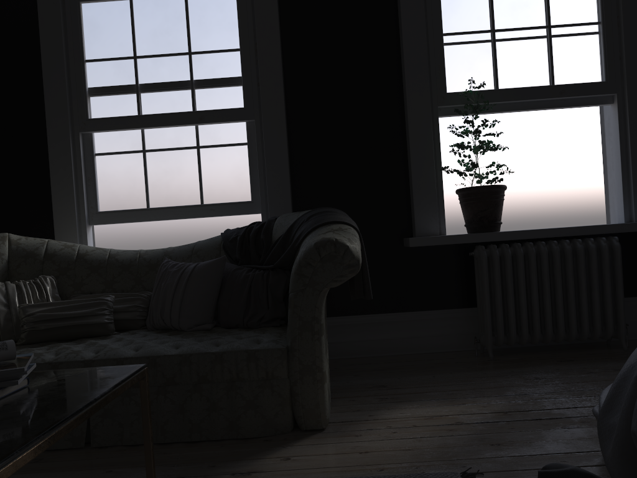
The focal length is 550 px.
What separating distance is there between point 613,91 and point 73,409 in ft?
14.3

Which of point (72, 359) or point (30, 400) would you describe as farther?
point (72, 359)

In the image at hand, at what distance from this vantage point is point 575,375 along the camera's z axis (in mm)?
3385

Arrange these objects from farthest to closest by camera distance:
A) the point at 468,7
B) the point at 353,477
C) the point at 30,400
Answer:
1. the point at 468,7
2. the point at 353,477
3. the point at 30,400

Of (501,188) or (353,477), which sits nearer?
(353,477)

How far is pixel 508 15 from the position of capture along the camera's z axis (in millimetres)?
4235

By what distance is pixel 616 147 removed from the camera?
4.26 metres

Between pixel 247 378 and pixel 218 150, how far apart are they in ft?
7.18

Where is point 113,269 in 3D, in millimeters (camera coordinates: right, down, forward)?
(-1380, 129, 3713)

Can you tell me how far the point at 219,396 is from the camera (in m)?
2.71

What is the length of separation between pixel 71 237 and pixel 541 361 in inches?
141

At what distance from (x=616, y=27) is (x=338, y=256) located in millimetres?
3158

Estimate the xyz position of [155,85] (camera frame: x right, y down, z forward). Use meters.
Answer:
(-1.26, -1.28, 4.28)

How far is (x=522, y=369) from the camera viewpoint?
11.9ft

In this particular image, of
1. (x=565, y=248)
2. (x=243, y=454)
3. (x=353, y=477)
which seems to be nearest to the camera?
(x=353, y=477)

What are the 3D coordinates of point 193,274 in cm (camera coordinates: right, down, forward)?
(-75, 15, 334)

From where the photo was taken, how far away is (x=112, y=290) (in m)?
3.66

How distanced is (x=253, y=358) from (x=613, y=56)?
358 cm

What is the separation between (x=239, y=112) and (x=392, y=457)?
288 centimetres

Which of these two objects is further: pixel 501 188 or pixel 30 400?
pixel 501 188

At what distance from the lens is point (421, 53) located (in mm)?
4193

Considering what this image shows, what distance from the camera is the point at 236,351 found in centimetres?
273

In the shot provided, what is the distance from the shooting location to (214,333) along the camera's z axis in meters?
3.10
